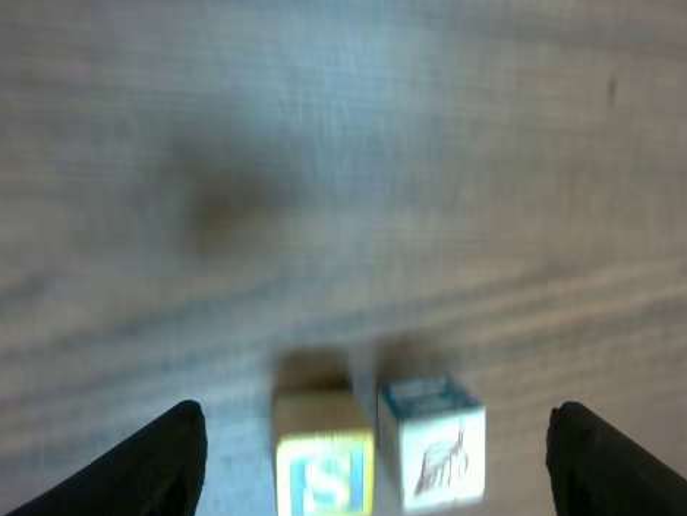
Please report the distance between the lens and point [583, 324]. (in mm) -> 186 millimetres
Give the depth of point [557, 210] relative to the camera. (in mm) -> 176 millimetres
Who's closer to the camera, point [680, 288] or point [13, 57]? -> Point [13, 57]
